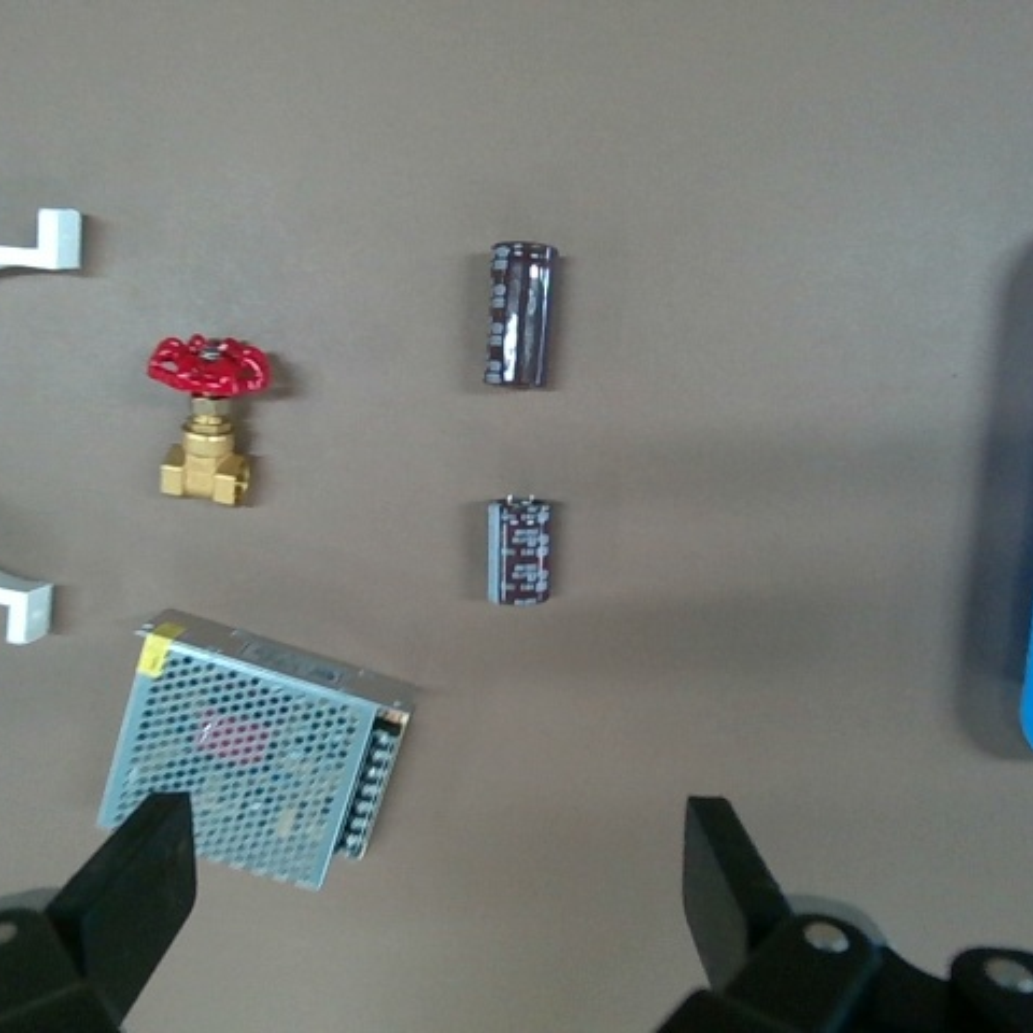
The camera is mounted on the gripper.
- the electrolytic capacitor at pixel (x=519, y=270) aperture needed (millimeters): 26
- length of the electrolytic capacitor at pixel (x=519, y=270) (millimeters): 60
